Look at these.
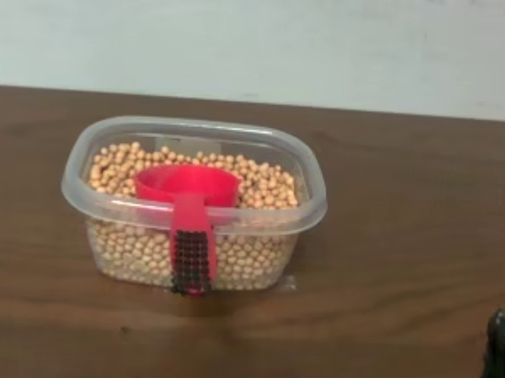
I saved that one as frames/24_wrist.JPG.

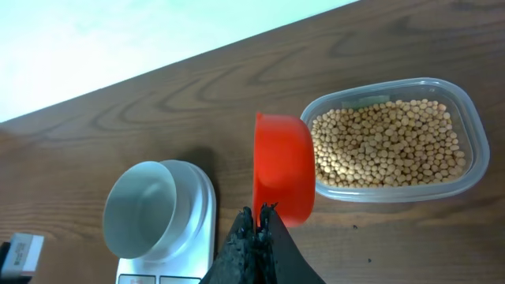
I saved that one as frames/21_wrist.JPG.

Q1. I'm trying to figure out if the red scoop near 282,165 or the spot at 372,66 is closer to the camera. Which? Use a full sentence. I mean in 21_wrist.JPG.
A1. The red scoop near 282,165 and the spot at 372,66 differ in depth, and the closer of them is the red scoop near 282,165.

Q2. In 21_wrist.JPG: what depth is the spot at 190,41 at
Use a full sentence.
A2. The range from the camera to the spot at 190,41 is 19.2 inches.

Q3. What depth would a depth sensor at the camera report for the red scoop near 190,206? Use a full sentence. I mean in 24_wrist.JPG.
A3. The red scoop near 190,206 sits 11.4 inches from the camera.

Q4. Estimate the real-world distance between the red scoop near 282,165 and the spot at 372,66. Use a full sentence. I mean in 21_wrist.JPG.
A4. distance from the red scoop near 282,165 to the spot at 372,66 is roughly 12.4 inches

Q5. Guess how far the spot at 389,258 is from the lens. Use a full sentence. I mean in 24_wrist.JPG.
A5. The z-distance from the camera to the spot at 389,258 is 16.2 inches.

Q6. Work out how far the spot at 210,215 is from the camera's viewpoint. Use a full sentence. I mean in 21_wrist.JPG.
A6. The depth at the spot at 210,215 is 13.5 inches.

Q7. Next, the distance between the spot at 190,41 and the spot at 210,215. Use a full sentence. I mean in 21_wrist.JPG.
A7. The estimated distance from the spot at 210,215 to the spot at 190,41 is 13.0 inches.

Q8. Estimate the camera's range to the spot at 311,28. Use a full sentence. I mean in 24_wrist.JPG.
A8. Seen from the camera, the spot at 311,28 lies at a depth of 23.4 inches.

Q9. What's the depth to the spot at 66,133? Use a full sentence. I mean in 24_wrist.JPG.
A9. As far as I can tell, the spot at 66,133 is 20.1 inches from the camera.

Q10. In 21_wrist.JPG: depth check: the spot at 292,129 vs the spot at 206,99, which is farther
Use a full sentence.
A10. When the spot at 292,129 and the spot at 206,99 are compared by camera distance, the farther is the spot at 206,99.

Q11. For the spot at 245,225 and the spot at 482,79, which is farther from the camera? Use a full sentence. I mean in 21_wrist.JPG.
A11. Of the spot at 245,225 and the spot at 482,79, the one farther from the camera is the spot at 482,79.

